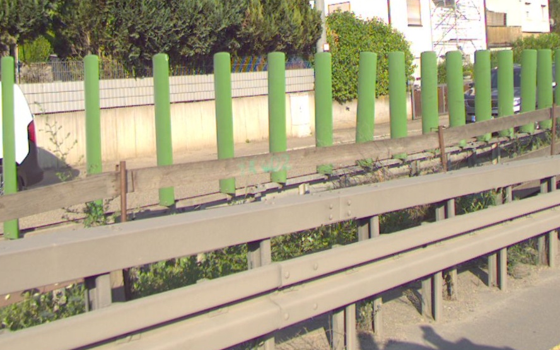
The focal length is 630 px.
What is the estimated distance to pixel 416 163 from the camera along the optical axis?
304 inches

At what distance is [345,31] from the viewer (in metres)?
19.1

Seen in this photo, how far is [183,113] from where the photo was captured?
48.9 feet

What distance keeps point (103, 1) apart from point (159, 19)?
1251 millimetres

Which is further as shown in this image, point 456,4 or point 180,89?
point 456,4

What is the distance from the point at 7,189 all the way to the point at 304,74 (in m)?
10.7

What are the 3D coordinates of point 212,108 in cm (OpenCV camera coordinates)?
(-170, -159, 1549)

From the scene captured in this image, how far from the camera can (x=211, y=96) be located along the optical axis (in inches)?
610

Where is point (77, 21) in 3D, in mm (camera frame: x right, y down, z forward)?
(-4181, -3017, 12318)

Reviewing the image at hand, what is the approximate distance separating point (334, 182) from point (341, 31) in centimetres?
1312

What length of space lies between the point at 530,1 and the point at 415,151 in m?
44.8

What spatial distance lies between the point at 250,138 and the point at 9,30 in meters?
7.06

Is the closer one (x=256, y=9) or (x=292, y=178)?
(x=292, y=178)

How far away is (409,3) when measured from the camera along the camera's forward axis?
29.6 meters

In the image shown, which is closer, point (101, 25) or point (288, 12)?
point (101, 25)

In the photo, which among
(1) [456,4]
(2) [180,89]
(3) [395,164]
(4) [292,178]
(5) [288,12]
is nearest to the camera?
(4) [292,178]

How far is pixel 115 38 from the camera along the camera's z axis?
12628 millimetres

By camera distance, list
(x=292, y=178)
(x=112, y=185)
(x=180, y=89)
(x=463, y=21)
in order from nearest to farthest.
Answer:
(x=292, y=178), (x=112, y=185), (x=180, y=89), (x=463, y=21)

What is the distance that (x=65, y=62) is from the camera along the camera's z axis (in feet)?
43.6

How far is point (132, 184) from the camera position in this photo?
10.6 meters

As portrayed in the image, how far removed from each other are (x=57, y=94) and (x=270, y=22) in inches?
239

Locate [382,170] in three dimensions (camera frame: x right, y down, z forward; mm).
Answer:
(974, -51, 6319)

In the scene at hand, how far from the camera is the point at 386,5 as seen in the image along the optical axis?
27.9 metres
